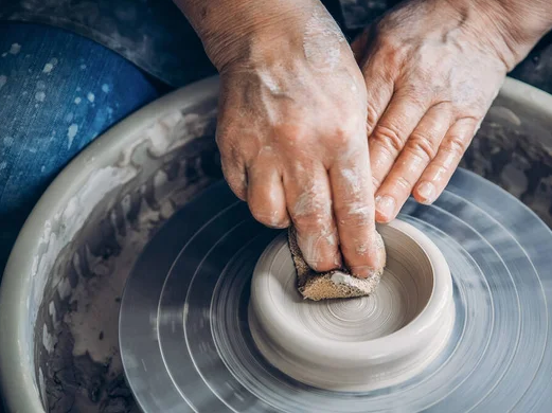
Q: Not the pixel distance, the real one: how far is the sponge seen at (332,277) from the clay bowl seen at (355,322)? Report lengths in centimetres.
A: 4.3
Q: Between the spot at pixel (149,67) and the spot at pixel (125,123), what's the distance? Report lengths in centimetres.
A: 6.1
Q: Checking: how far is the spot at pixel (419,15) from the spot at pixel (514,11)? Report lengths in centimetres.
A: 7.5
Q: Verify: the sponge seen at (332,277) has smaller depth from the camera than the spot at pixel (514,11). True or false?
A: true
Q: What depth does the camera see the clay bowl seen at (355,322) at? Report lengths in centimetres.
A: 64.7
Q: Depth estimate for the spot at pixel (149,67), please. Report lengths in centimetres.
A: 77.1
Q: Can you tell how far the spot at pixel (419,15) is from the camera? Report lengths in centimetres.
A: 73.5
